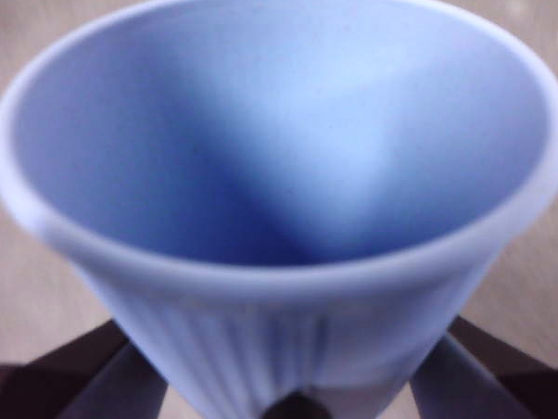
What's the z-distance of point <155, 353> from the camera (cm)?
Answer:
6.9cm
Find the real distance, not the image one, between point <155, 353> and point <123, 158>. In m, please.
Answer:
0.043m
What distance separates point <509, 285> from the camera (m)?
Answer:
0.216m
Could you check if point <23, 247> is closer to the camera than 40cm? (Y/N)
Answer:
Y
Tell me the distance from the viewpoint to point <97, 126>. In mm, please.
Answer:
84mm
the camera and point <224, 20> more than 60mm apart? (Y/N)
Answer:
Y
